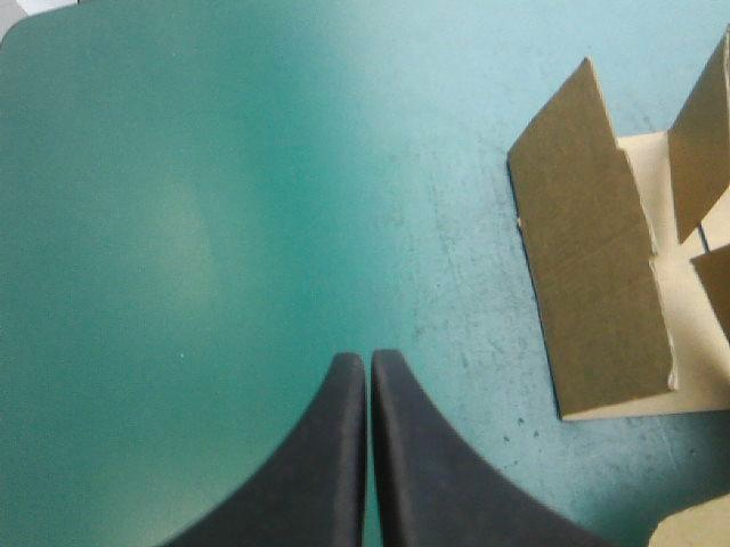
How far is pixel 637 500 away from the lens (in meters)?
0.31

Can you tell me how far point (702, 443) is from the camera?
1.022 feet

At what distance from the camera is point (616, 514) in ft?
1.00

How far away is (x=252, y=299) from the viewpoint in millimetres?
387

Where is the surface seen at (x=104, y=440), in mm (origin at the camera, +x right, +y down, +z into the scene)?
(-164, 125, 365)

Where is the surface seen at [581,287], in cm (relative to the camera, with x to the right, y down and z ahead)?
(11.8, 2.3, 30.3)

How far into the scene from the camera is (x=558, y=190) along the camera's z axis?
325 mm

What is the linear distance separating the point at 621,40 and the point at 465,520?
1.436 ft

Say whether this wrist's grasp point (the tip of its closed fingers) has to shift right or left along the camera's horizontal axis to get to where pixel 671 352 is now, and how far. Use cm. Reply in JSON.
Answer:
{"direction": "right", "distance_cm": 12.7}

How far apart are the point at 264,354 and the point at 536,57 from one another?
0.963ft

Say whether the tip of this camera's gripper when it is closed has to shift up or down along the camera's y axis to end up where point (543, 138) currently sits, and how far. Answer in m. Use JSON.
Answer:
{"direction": "up", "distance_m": 0.097}

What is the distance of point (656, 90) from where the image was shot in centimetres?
39.7

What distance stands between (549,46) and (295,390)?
1.019ft

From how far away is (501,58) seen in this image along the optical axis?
1.407 ft

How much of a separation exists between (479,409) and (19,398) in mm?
305

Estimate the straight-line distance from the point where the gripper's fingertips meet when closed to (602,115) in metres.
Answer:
0.23

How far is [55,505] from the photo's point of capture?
35.4 centimetres

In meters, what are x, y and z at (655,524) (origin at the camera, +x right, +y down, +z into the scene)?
(0.156, 0.148, 0.302)

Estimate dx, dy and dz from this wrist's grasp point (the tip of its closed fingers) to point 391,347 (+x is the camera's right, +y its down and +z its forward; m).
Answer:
(0.019, 0.033, 0.240)

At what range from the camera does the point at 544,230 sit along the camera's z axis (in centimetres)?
34.1

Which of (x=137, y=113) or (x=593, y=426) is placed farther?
(x=137, y=113)

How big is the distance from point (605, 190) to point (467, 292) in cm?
11.4

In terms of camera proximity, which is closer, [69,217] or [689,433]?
[689,433]
